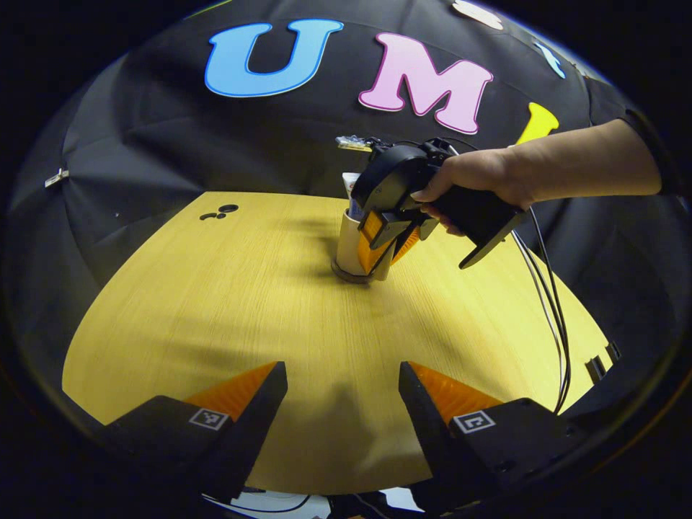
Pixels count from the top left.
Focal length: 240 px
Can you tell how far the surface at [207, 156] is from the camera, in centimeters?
48.1
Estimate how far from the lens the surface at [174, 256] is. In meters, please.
0.337
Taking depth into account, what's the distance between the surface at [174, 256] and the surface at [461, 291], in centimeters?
53.5
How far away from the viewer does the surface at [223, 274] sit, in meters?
0.329
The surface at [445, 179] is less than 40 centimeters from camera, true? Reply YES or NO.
YES
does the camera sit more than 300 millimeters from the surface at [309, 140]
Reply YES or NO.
YES
